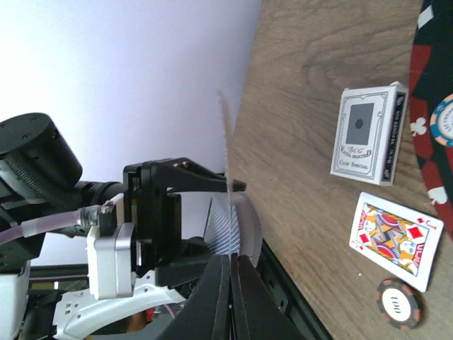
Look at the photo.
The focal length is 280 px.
The white card box is how far from the camera, in mm?
Answer:
258
Tell me if the white card box would slide into a 100 millimetres opening without touching the sides. Write 1 for yes and 0 for no.
Answer:
1
What is the longest measurement of the white card box, in mm?
Answer:
89
Camera distance of the orange-and-black round chip, in mm?
Answer:
237
